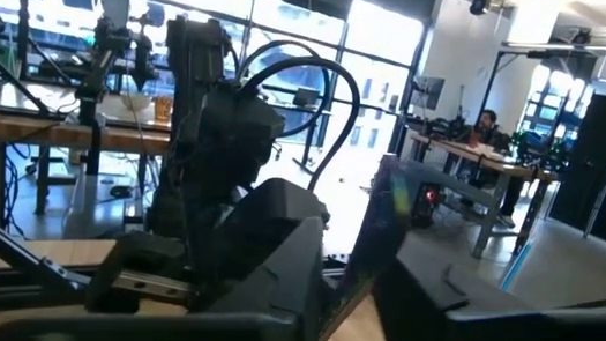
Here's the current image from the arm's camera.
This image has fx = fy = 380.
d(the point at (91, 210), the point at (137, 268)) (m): 2.55
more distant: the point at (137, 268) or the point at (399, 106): point at (399, 106)
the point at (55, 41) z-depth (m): 3.74
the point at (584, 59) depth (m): 4.24
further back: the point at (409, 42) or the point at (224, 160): point at (409, 42)
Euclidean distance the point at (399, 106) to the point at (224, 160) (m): 4.62
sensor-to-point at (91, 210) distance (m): 2.43
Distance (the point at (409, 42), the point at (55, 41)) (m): 4.10
